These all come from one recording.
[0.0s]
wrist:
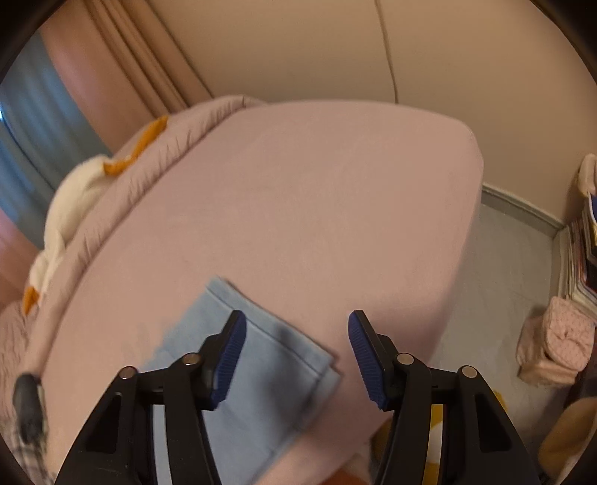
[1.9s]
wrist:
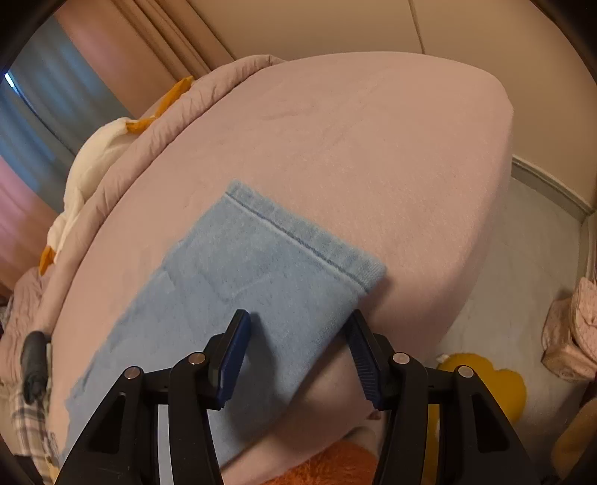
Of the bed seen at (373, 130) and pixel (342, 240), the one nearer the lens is pixel (342, 240).
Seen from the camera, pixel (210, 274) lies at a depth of 15 cm.
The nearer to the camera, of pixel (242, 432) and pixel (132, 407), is pixel (132, 407).
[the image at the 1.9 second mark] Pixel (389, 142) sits 16 cm from the camera.
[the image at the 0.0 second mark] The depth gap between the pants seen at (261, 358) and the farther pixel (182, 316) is 5 cm.
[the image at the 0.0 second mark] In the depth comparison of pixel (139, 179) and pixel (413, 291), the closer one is pixel (413, 291).
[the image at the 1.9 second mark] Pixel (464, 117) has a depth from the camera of 14 cm.
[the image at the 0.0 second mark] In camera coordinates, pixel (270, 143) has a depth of 36 cm.
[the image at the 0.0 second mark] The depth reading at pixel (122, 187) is 48 cm.
